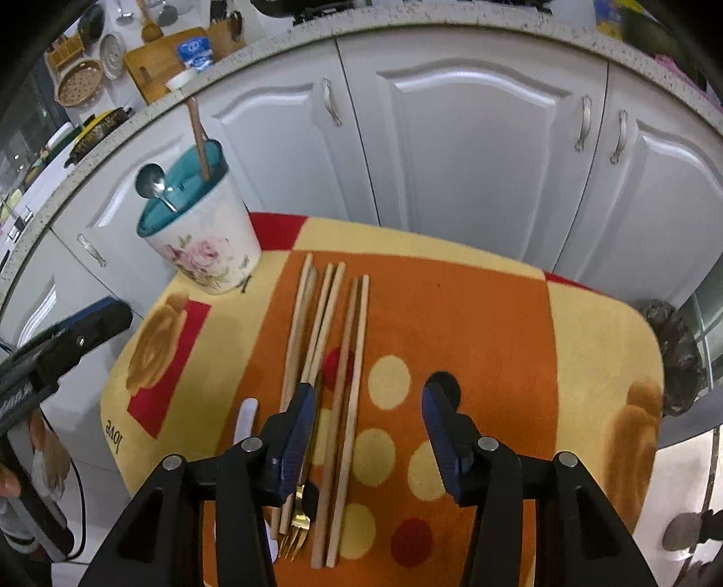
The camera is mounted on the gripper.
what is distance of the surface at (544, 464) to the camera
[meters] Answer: 0.066 meters
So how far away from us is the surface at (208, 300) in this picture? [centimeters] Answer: 28.7 centimeters
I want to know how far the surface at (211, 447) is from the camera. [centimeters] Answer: 19.2 centimeters
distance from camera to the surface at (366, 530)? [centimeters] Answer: 14.3 centimeters
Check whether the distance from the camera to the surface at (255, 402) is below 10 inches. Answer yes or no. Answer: Yes
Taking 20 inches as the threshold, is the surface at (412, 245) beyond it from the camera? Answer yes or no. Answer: No
